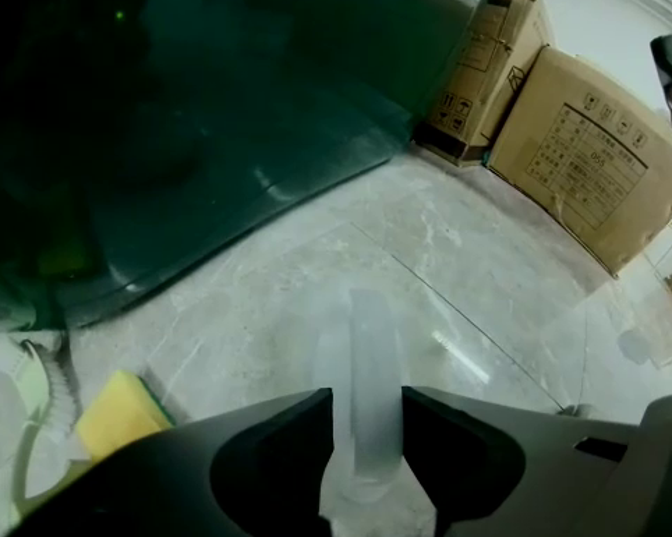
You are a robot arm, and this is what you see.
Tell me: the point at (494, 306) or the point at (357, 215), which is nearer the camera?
the point at (494, 306)
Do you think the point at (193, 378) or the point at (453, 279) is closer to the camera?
the point at (193, 378)
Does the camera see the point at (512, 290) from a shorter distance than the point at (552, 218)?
yes
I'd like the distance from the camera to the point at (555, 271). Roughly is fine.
28 cm
